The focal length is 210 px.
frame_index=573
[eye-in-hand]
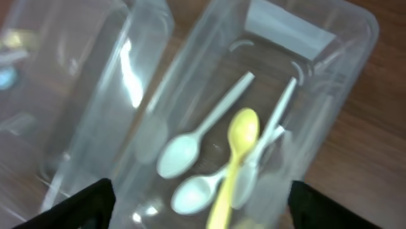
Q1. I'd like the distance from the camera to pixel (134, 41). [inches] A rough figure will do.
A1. roughly 12 inches

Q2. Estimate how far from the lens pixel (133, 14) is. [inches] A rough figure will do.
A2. roughly 12 inches

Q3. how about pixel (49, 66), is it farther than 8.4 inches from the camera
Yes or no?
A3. yes

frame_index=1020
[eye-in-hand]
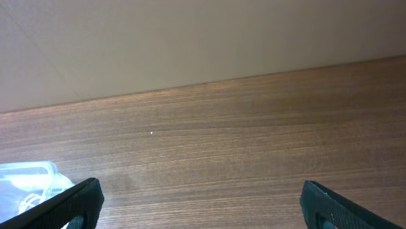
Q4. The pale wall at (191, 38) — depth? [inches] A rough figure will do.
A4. roughly 14 inches

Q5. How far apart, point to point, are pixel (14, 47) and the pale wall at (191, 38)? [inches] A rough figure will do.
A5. roughly 11 inches

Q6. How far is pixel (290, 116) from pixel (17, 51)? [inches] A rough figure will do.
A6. roughly 19 inches

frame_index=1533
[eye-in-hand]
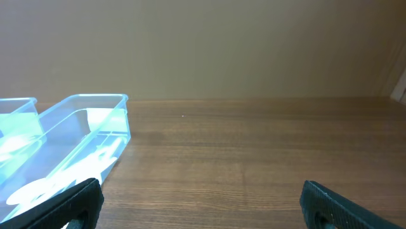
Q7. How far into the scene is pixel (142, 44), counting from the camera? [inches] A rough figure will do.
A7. roughly 22 inches

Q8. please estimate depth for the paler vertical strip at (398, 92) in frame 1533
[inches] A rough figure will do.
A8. roughly 23 inches

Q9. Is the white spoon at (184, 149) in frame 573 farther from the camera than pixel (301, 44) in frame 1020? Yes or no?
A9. no

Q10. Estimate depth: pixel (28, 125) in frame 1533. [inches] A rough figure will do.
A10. roughly 14 inches

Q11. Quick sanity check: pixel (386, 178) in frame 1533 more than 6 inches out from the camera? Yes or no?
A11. yes

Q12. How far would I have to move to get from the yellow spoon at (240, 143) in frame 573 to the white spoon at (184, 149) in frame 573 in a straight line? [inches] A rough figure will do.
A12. roughly 3 inches

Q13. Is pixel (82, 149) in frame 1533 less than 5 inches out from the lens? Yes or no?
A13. no

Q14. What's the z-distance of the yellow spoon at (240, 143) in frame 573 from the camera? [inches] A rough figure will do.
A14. roughly 10 inches

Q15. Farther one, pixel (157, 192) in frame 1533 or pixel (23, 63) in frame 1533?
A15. pixel (23, 63) in frame 1533

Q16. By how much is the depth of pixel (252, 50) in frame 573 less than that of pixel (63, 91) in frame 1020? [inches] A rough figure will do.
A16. 6 inches

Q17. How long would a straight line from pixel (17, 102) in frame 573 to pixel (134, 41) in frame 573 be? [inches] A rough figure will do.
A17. roughly 8 inches

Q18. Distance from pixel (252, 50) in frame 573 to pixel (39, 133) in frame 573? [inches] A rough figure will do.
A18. roughly 13 inches

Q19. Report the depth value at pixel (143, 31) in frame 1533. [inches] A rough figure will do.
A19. roughly 21 inches

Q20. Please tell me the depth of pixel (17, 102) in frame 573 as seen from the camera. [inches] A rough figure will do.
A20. roughly 12 inches

